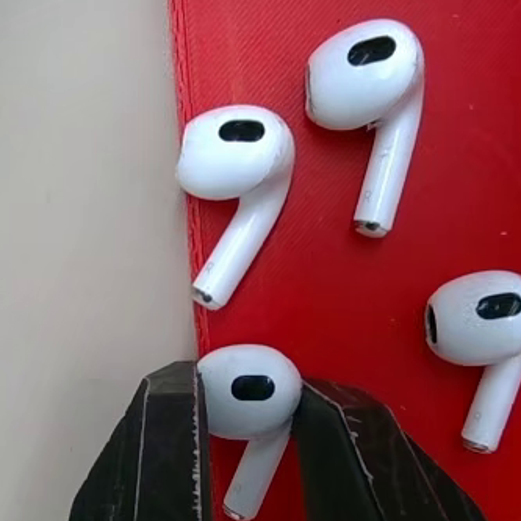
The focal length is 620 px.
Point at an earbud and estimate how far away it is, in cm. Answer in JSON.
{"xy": [238, 150], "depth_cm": 9.2}
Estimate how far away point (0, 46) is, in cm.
11.0
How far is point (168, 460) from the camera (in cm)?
6.9
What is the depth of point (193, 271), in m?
0.11
